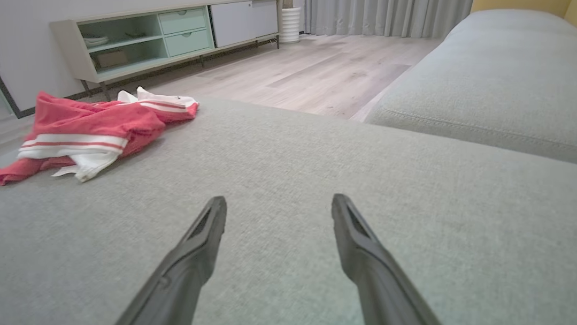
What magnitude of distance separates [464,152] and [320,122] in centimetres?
17.5

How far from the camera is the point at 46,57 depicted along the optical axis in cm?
166.7

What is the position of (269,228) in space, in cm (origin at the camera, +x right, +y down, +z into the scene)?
(-1.4, 4.9, 19.3)

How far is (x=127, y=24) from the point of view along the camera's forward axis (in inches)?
76.14

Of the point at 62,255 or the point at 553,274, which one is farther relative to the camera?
the point at 62,255

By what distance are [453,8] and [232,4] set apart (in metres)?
2.326

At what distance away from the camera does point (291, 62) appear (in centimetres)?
240.7

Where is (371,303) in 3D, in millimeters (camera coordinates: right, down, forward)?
(22, 37, 67)

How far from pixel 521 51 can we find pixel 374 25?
3054 millimetres

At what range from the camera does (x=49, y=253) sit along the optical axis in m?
0.192

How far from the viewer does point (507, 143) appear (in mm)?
425

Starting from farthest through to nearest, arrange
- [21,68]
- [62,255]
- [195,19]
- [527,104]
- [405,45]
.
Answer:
[405,45] > [195,19] > [21,68] > [527,104] > [62,255]

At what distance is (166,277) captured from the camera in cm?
6.8

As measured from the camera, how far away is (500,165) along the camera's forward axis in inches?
10.27

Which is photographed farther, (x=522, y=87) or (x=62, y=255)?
(x=522, y=87)

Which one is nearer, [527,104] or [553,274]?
[553,274]

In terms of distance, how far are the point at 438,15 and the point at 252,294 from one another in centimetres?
373.3

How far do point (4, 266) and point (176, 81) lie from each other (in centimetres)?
217.1

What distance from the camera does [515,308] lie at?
0.136 m

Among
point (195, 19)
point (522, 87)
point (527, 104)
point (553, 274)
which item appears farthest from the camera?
point (195, 19)

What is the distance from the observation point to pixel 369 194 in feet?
0.721

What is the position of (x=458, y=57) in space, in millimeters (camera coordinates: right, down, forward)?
(442, -273, 721)

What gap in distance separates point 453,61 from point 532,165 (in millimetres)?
524
